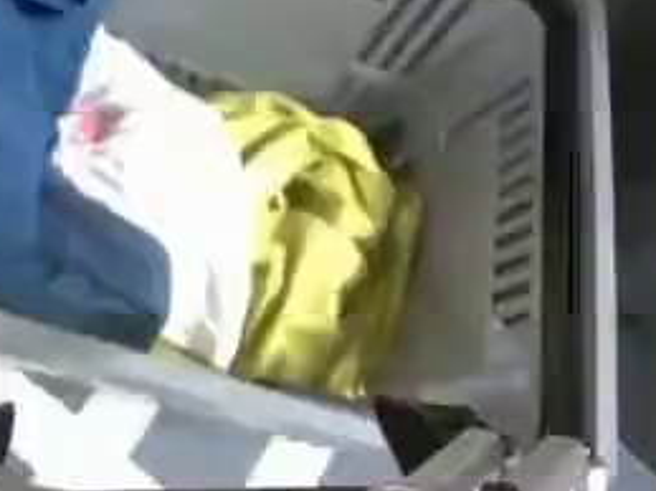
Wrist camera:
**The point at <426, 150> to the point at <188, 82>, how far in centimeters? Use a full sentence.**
The real-world distance between the point at <426, 150> and the point at <188, 82> is approximately 16.8 cm.

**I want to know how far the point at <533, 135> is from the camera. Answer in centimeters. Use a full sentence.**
The image puts the point at <533, 135> at a depth of 49.0 cm.

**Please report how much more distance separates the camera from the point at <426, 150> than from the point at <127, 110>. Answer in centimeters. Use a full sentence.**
The depth gap between the point at <127, 110> and the farther point at <426, 150> is 7.6 cm.

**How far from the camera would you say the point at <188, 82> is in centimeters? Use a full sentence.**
The depth of the point at <188, 82> is 57.6 cm.

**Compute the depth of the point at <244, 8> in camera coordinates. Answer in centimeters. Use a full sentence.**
The image puts the point at <244, 8> at a depth of 52.1 cm.

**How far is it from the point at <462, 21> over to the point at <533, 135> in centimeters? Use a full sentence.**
The point at <462, 21> and the point at <533, 135> sit about 8.6 cm from each other.

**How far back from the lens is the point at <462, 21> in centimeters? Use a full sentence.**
The z-distance from the camera to the point at <462, 21> is 52.1 cm.

